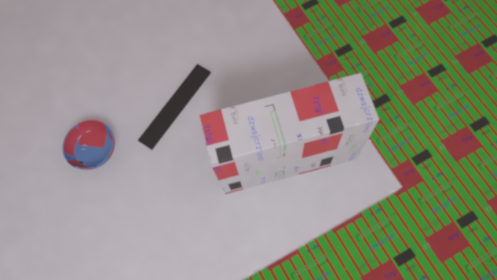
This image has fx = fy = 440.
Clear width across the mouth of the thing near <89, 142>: 0.069 m
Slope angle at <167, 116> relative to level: 0 degrees
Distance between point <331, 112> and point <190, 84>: 0.255 m
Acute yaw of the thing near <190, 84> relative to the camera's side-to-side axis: 56 degrees
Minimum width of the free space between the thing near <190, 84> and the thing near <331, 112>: 0.081 m
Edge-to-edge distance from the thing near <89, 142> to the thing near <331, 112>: 0.140 m
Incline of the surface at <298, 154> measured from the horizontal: 90 degrees
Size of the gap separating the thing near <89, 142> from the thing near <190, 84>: 0.030 m
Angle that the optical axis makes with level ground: 70 degrees
